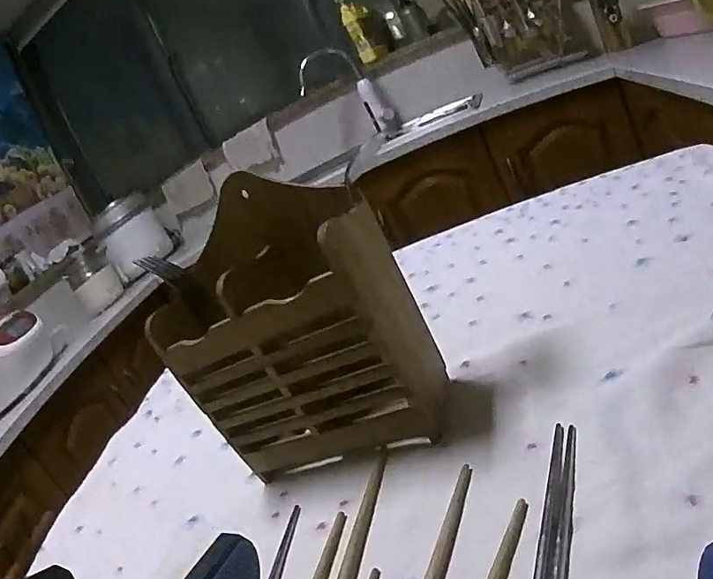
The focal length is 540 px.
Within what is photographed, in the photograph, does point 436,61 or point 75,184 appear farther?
point 75,184

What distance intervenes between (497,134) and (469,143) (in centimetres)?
7.2

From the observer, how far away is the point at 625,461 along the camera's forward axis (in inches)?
8.38

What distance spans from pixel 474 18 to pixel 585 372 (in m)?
1.488

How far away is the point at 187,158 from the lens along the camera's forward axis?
2.254 m

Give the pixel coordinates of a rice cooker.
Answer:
(2,339)

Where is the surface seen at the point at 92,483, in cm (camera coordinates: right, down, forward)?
(-31.5, 20.2, 54.5)

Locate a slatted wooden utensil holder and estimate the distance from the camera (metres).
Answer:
(306, 361), 0.305 metres

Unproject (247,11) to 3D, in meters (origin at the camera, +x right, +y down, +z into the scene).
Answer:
(-0.483, -1.117, 1.954)

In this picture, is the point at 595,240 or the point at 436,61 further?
the point at 436,61

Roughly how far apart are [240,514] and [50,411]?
1056 mm

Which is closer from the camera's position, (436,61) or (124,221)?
(436,61)

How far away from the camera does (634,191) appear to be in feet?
1.601

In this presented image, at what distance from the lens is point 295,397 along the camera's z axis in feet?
1.043

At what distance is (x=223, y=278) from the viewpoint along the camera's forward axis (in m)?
0.304

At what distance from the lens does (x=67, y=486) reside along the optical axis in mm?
1099

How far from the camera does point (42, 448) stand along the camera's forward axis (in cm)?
108.4

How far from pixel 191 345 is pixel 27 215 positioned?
222.3 cm

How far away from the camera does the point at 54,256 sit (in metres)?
1.971

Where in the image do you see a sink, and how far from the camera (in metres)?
[394, 118], 1.767 metres
